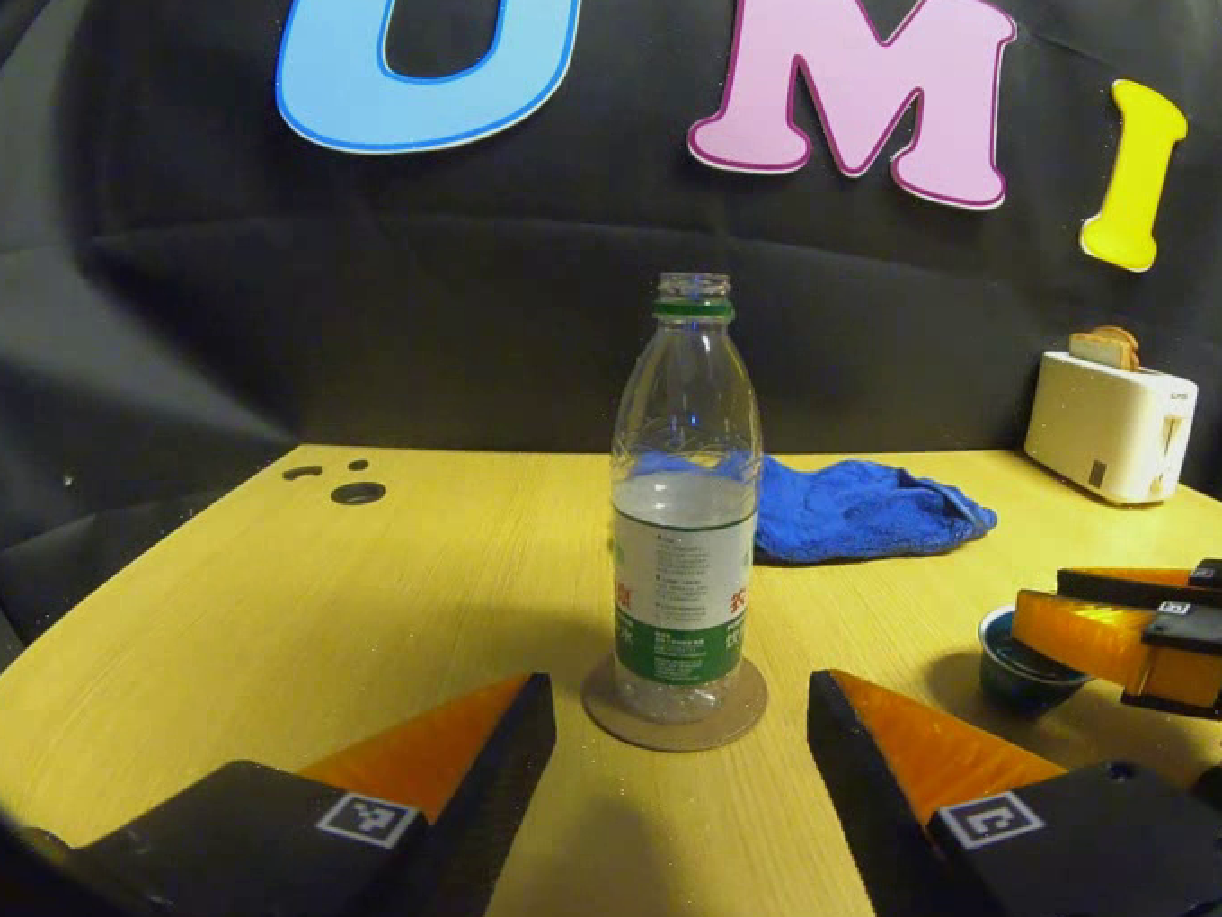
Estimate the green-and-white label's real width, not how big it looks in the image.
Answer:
5.5 cm.
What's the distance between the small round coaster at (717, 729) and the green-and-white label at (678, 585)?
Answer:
10.0 cm.
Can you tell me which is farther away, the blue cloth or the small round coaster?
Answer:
The blue cloth.
